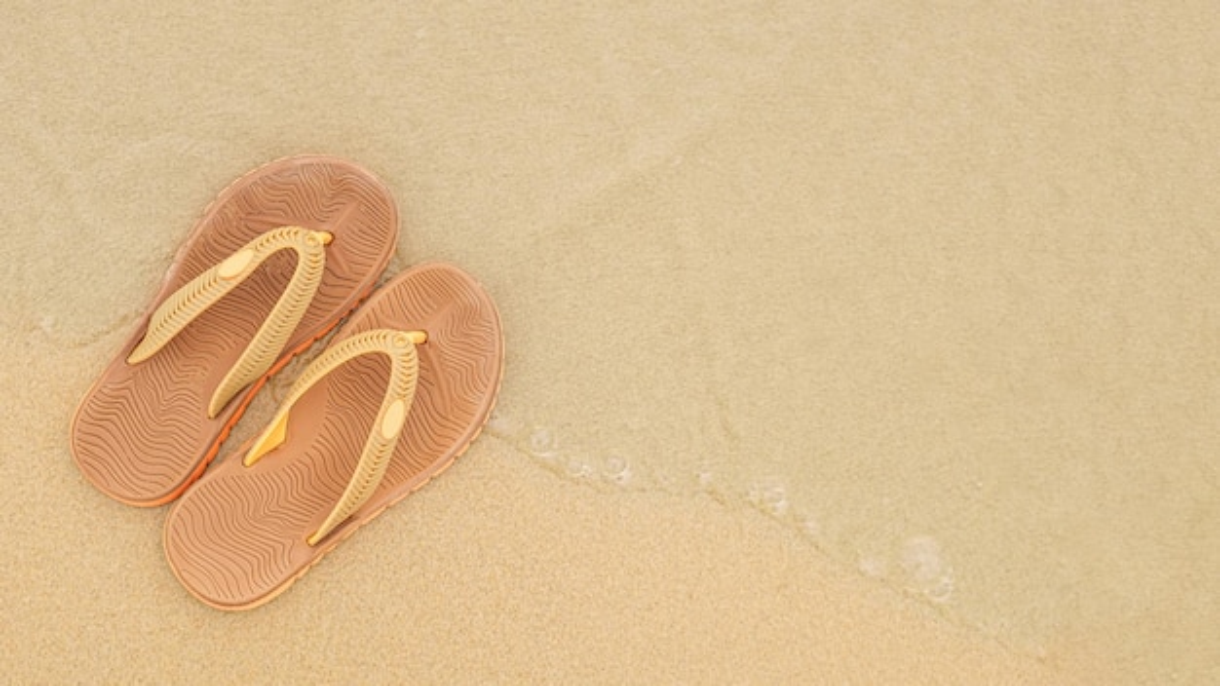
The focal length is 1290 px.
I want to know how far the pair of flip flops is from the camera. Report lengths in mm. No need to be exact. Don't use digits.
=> eight hundred twenty-three millimetres
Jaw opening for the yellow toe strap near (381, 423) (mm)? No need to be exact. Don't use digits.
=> sixty-eight millimetres
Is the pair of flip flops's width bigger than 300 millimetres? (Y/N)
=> N
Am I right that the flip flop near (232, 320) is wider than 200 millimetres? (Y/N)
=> N
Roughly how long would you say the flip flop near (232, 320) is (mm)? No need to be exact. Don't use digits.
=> two hundred sixty-two millimetres
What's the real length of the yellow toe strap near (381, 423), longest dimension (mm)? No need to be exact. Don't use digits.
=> one hundred thirty-five millimetres
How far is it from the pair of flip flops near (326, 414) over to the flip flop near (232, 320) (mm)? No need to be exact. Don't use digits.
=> eighty-six millimetres
